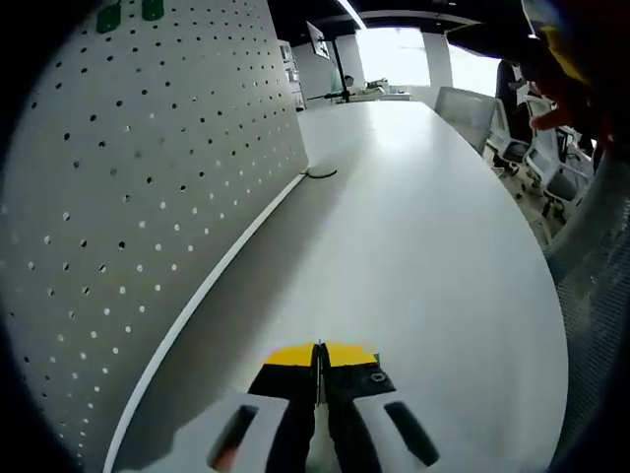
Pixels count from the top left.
what depth is the white table at (423,236) at
19.6 centimeters.
Could you estimate how far the spot at pixel (152,274) is from the camera?
Depth: 13.8 centimeters.
checking depth order, the spot at pixel (200,250) or the spot at pixel (385,296) nearer the camera?
The spot at pixel (385,296), by the look of it.
Depth reading at the pegboard at (148,168)?
Close to 12.1 centimeters.
